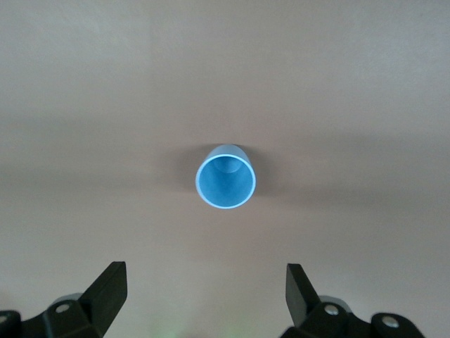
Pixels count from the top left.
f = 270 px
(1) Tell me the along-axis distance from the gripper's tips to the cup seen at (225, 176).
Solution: Looks like 294 millimeters.
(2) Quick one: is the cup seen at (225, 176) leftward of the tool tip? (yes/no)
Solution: no
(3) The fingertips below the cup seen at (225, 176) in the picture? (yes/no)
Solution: Yes.
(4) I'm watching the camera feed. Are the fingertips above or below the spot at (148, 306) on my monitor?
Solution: The fingertips appear above the spot at (148, 306) in the camera image.
